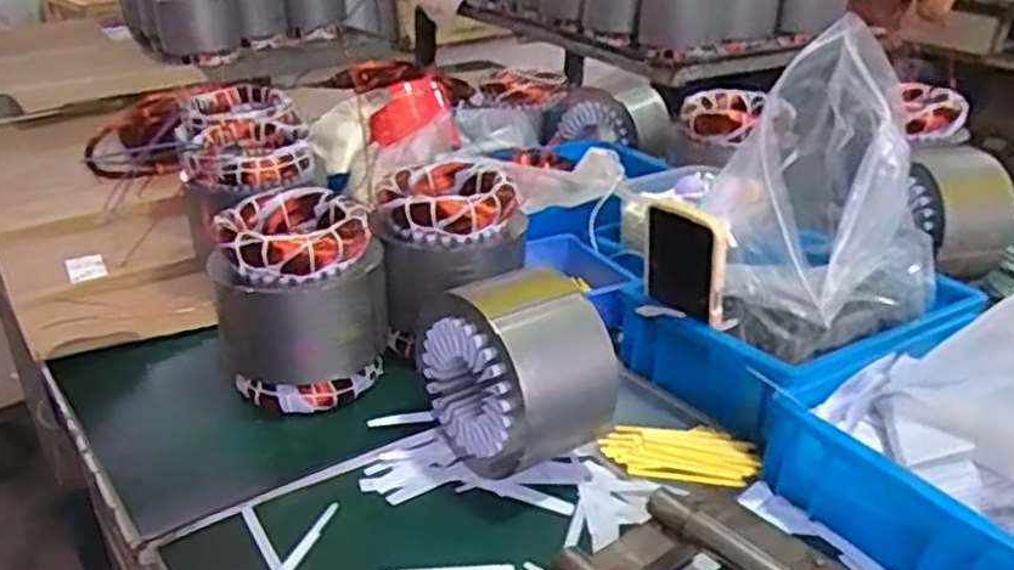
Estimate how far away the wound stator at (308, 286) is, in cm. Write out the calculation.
Edges: (301, 186), (299, 414)
Actual span ≈ 20.5 cm
Apparent span = √((301 − 299)² + (414 − 186)²) = 228 px
Focal length ≈ 850 px
Depth = focal length × actual span ÷ apparent span = 850 × 20.5 ÷ 228 = 76.4 cm
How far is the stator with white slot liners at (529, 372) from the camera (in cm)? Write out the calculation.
Edges: (484, 279), (546, 461)
Actual span ≈ 15.4 cm
Apparent span = √((546 − 484)² + (461 − 279)²) = 192 px
Depth = focal length × actual span ÷ apparent span = 850 × 15.4 ÷ 192 = 68.2 cm
